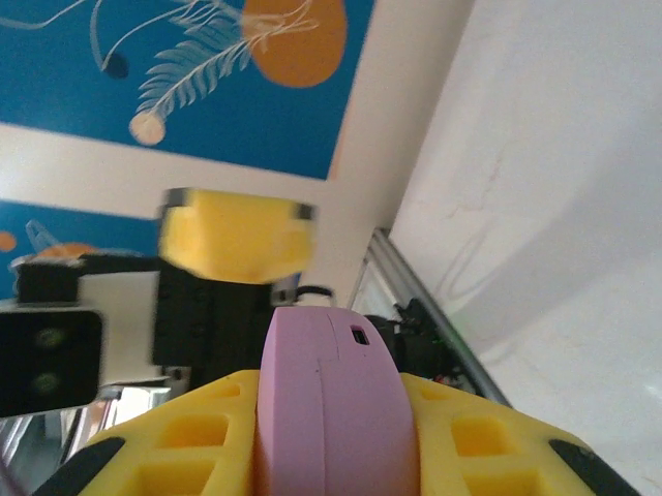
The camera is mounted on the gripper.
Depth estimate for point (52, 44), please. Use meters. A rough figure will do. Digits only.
0.55
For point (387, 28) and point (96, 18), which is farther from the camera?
point (387, 28)
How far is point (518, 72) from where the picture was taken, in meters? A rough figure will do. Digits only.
0.49
